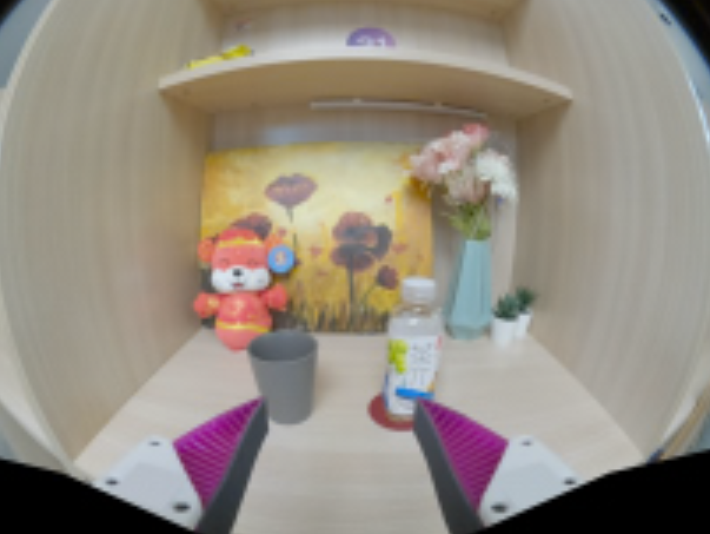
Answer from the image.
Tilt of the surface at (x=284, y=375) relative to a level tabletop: 80°
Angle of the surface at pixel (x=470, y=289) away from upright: 3°
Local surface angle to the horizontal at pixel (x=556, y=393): 0°
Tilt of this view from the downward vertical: 78°
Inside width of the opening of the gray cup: 0.08 m
